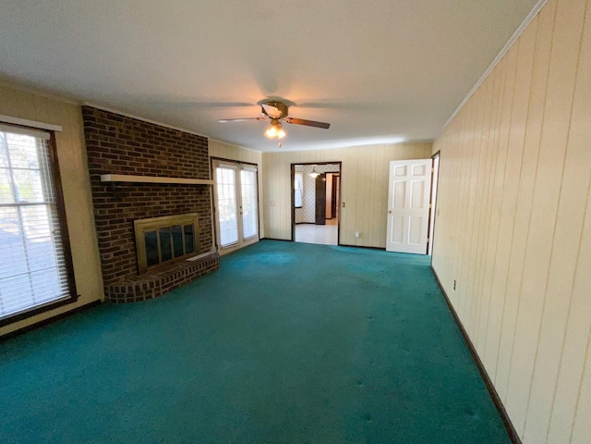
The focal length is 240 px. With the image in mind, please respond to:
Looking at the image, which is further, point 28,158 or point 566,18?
point 28,158

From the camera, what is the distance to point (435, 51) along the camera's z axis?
1.67m

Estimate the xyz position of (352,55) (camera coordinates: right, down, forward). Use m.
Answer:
(0.41, -1.19, 1.71)

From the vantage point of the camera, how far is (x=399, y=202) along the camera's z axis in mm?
4938

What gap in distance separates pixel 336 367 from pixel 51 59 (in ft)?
10.4

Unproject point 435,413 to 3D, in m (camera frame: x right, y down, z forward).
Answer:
(0.87, 1.19, 1.48)

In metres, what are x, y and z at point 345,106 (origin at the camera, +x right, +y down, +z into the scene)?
(0.59, -1.34, 2.77)

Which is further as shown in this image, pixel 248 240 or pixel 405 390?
pixel 248 240

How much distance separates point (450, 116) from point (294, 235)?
4106 mm

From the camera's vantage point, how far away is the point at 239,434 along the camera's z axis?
1.37 meters

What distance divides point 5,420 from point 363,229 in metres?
5.37

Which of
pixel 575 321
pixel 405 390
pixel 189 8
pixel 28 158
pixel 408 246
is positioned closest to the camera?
pixel 575 321

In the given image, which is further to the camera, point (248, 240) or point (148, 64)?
point (248, 240)

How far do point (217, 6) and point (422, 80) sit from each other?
1.78 meters

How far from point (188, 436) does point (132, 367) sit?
34.0 inches

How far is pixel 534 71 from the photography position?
4.23ft

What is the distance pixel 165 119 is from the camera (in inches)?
132

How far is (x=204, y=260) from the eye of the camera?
13.0ft

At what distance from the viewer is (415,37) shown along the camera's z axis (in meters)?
1.51

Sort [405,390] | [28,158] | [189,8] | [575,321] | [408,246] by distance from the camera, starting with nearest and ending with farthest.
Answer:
[575,321] < [189,8] < [405,390] < [28,158] < [408,246]

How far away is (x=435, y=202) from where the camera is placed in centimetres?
415

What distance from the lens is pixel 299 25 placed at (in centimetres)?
140

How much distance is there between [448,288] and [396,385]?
1.71 meters
